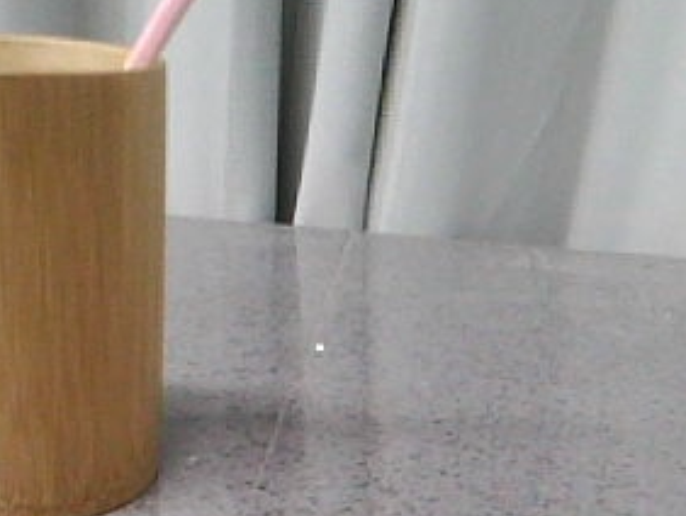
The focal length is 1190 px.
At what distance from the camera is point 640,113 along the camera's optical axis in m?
0.695

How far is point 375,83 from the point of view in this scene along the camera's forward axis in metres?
0.676

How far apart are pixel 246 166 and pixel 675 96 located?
244mm

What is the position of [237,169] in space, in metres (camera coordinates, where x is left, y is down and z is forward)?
(0.061, -0.051, 0.693)

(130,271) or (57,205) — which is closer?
(57,205)

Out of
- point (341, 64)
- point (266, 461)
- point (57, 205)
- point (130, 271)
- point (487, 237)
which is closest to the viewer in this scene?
point (57, 205)

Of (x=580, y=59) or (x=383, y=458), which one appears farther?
(x=580, y=59)

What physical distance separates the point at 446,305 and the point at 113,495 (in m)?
0.252

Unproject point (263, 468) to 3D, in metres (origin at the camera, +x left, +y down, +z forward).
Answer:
(0.026, 0.068, 0.386)

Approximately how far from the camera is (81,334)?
0.326 metres

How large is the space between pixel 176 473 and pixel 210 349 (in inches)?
4.62

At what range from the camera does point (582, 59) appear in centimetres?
69.5

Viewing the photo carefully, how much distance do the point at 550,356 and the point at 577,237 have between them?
0.745 ft

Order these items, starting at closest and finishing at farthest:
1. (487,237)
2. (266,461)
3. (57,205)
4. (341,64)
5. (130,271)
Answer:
1. (57,205)
2. (130,271)
3. (266,461)
4. (341,64)
5. (487,237)

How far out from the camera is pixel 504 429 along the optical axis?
1.408ft

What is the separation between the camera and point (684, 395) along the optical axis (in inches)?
18.71

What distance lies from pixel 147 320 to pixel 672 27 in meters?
0.434

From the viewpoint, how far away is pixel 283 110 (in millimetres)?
700

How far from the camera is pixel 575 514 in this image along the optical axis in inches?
14.53

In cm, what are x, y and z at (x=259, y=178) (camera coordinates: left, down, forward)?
(4.9, -4.5, 69.7)

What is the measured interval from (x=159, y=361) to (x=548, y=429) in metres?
0.152

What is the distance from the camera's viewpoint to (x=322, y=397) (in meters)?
0.449

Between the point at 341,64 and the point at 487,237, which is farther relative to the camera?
the point at 487,237
